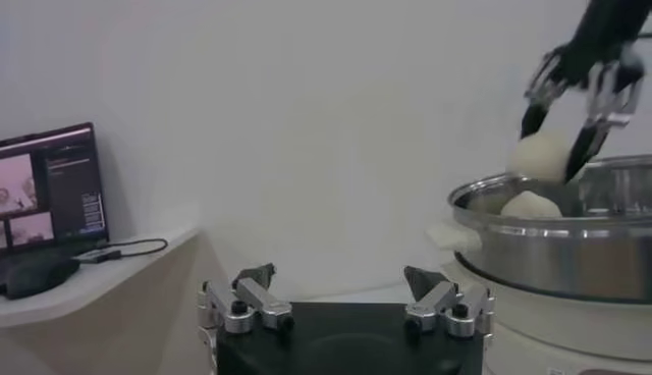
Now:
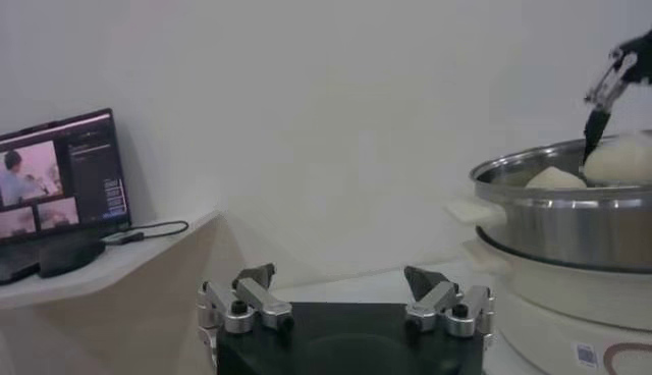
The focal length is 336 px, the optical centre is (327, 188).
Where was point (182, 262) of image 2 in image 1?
[161, 279]
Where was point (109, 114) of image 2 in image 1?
[90, 128]
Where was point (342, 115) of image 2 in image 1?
[326, 134]
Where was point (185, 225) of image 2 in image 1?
[164, 243]
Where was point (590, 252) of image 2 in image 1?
[561, 279]
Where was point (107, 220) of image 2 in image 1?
[83, 236]
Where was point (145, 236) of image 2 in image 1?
[122, 255]
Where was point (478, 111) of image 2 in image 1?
[458, 133]
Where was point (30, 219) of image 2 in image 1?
[1, 234]
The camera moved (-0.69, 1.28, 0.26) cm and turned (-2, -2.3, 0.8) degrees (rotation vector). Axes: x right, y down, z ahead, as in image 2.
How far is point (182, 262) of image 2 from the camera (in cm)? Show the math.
Same point in image 1: (161, 279)
Lens distortion: small
Without the rotation = (161, 279) rotated by (2, 2.3, -0.8) degrees = (180, 267)
Disparity in y = 267 - 262 = 5 px, too small to triangulate
Estimated depth ~ 75.3 cm
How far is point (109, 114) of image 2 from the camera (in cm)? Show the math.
Same point in image 1: (90, 128)
Lens distortion: small
Without the rotation = (90, 128) rotated by (2, 2.3, -0.8) degrees = (107, 121)
Disparity in y = 121 - 114 = 7 px, too small to triangulate
Estimated depth ~ 68.1 cm
